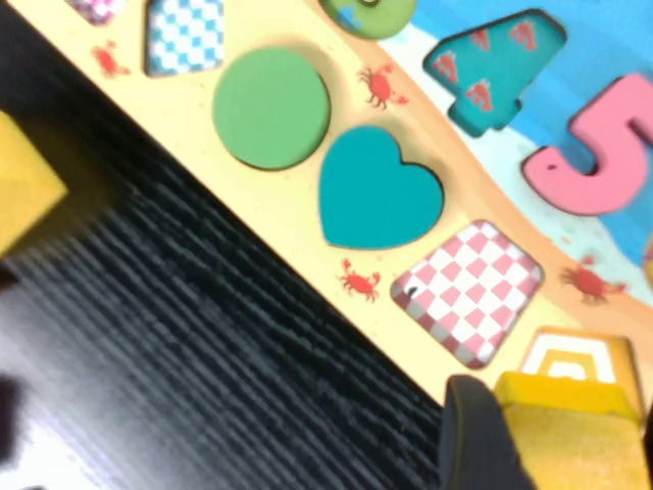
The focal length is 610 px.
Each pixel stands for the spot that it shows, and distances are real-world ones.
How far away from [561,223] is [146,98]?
0.401ft

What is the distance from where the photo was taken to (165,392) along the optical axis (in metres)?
0.18

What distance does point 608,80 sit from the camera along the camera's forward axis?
6.41 inches

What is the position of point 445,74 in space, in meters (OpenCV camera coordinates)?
(0.035, -0.050, 0.173)

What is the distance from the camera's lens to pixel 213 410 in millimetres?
181

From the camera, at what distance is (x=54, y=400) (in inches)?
7.42

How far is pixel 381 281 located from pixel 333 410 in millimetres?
40

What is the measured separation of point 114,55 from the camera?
0.18m

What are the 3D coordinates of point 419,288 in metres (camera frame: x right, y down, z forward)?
(0.029, 0.010, 0.174)

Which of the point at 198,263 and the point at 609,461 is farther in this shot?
the point at 198,263

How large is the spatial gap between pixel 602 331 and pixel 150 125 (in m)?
0.14

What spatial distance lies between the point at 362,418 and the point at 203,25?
0.401ft

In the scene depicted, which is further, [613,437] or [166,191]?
[166,191]

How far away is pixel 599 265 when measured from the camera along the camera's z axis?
0.16m

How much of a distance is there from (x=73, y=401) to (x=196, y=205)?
70mm

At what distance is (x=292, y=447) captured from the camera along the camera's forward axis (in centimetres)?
17.8

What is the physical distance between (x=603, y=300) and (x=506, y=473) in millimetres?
99

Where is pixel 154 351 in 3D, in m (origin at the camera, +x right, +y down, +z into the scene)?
(-0.049, 0.030, 0.184)

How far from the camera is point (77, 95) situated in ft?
0.62

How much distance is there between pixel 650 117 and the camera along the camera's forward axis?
0.515ft

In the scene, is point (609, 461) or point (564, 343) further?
point (564, 343)
